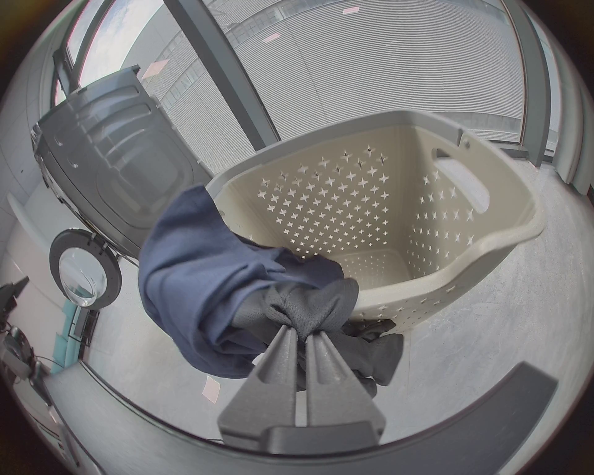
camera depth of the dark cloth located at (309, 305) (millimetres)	84
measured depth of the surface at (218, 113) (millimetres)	677
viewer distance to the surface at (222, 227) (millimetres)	235
